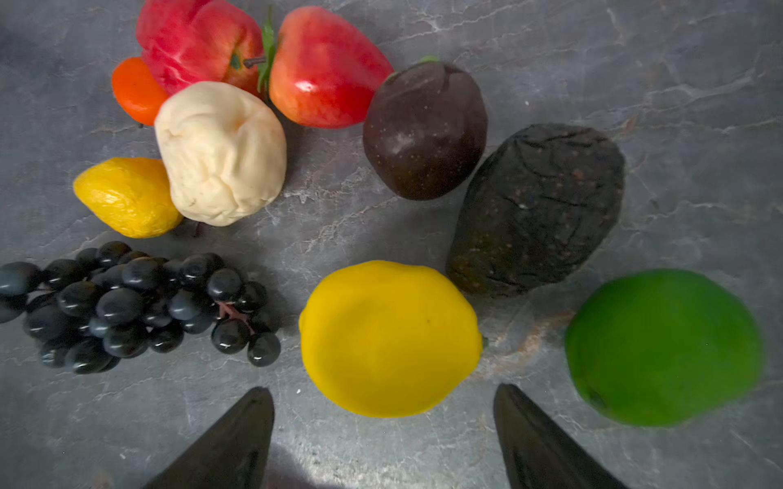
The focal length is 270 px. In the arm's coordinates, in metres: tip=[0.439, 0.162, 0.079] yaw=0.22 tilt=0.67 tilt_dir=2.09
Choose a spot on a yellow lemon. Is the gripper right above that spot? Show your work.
Yellow lemon: pixel (123, 187)
Going straight down, the gripper lands at: (391, 388)
Offset right in the picture ~ -0.168 m
Offset up in the picture ~ 0.092 m
Picture right, in the arm's axes = (cos(yaw), sin(yaw)) = (cos(0.22), sin(0.22)) = (0.976, 0.218)
Picture up, in the arm's axes = (-sin(yaw), cos(yaw)) = (-0.218, 0.976)
Move = offset right * picture right + offset up * picture up = -0.168 * (0.976, 0.218) + 0.092 * (-0.218, 0.976) = (-0.184, 0.053) m
Goal = tip + move = (0.439, 0.162) + (-0.184, 0.053) = (0.255, 0.215) m
Distance to move = sqrt((-0.184)**2 + 0.053**2) = 0.191 m
Lined up (within 0.02 m)? 0.191 >= 0.02, so no
